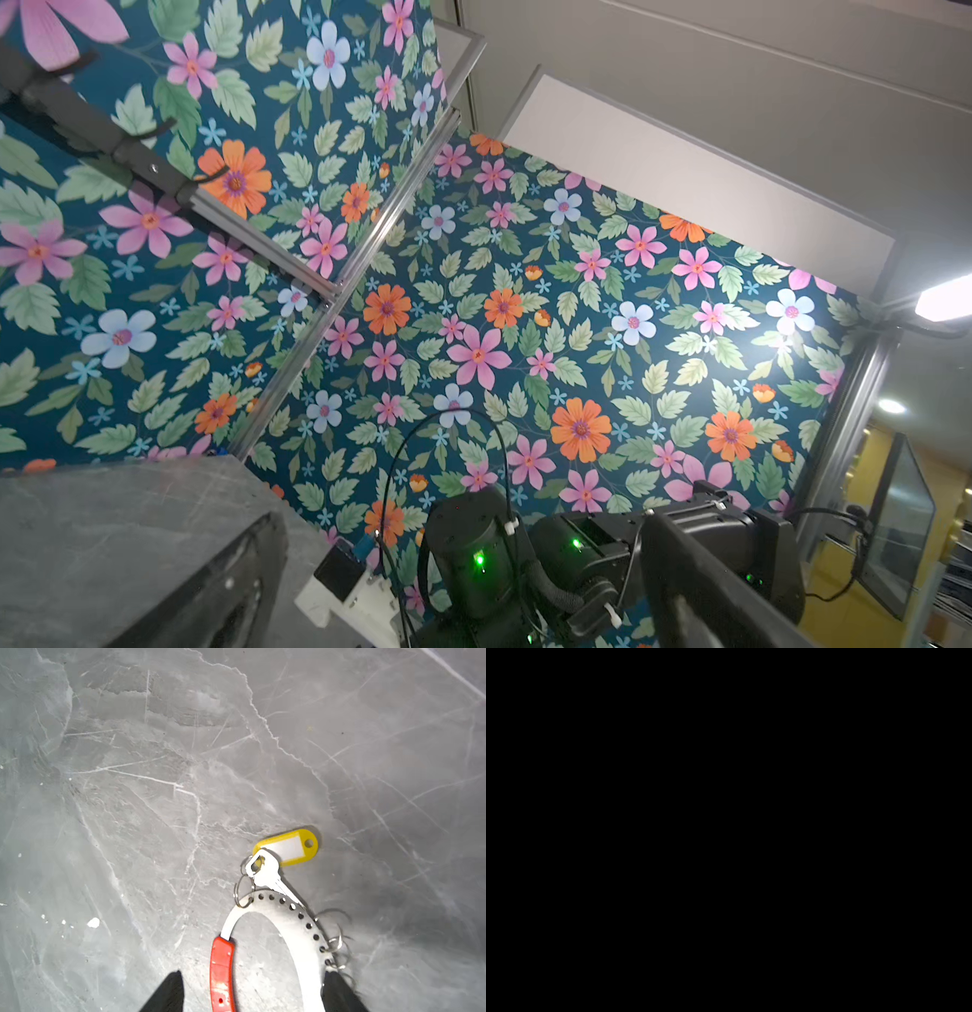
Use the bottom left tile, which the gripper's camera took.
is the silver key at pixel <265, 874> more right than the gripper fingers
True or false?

True

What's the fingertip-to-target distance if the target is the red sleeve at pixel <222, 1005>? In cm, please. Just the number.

11.1

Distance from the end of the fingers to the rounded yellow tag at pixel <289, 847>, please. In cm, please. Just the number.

10.4

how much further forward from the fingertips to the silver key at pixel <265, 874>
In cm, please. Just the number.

9.6

